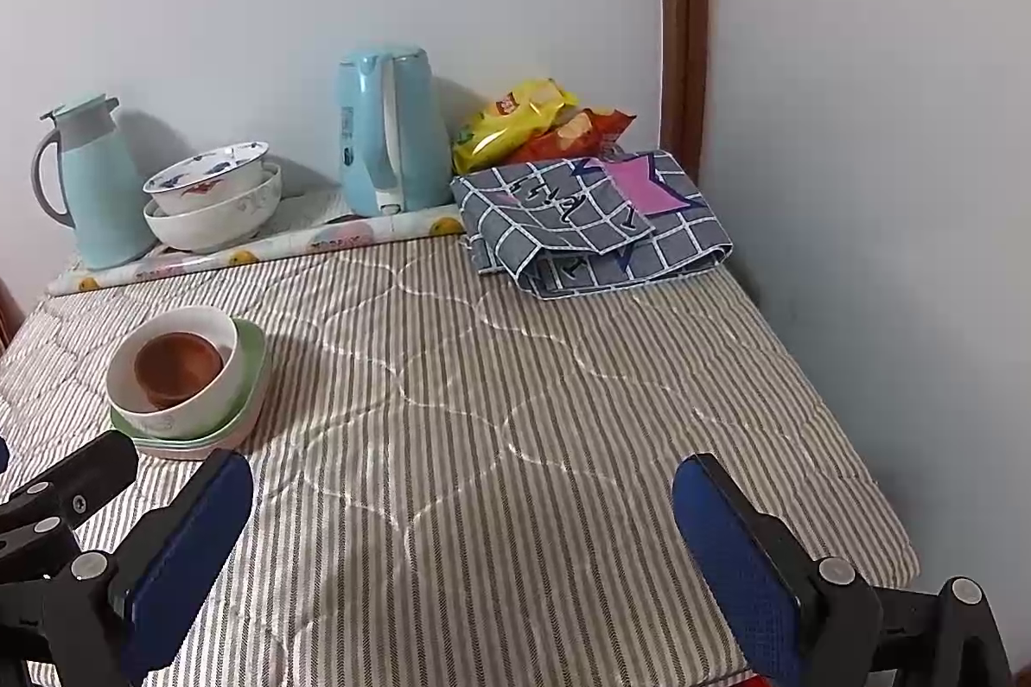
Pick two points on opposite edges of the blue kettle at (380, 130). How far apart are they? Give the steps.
True size ≈ 12.5 cm
Edges: (341, 134), (445, 126)
Size in pixels = √((445 - 341)² + (134 - 126)²) = 104 px
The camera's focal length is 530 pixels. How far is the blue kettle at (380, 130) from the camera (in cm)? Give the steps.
Distance = focal length · true size / size in pixels = 530 · 12.5 / 104 = 63.7 cm
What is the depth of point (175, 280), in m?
0.595
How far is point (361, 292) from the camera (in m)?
0.540
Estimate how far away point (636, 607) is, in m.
0.269
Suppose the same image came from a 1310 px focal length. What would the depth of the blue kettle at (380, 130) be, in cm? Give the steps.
Distance = focal length · true size / size in pixels = 1310 · 12.5 / 104 = 157.5 cm
